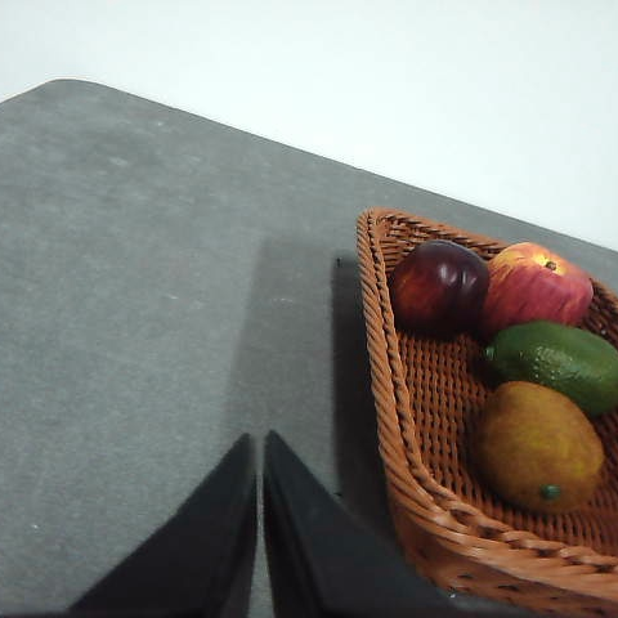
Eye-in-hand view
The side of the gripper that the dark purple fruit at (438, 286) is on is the right.
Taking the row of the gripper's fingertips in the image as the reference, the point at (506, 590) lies below it.
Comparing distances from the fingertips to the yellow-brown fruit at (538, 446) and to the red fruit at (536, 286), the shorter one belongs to the yellow-brown fruit.
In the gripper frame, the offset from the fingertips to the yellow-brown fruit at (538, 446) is 12.4 centimeters right, 8.0 centimeters down and 12.2 centimeters forward.
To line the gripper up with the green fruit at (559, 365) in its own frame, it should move 16.9 centimeters right and 7.6 centimeters down.
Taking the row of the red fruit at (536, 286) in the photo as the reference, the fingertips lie below it.
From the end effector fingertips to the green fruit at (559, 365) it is 27.1 centimeters.
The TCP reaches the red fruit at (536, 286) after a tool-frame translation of 17.4 centimeters right, 4.6 centimeters down and 25.0 centimeters forward.
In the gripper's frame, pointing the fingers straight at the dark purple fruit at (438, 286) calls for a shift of 11.0 centimeters right and 4.4 centimeters down.
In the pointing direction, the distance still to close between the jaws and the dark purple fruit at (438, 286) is 24.4 centimeters.
